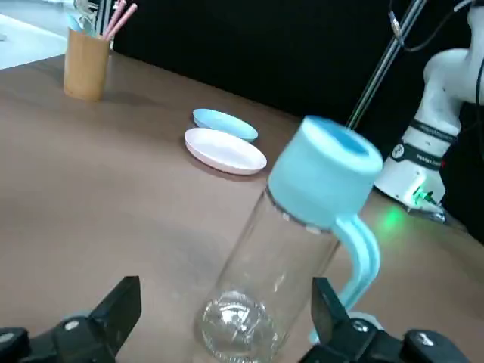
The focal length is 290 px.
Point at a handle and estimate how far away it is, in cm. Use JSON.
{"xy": [353, 234], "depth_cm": 18.0}
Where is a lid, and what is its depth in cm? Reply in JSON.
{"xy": [325, 172], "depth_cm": 17.4}
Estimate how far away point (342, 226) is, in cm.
18.3
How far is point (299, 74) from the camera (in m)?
1.285
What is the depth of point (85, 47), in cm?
57.9
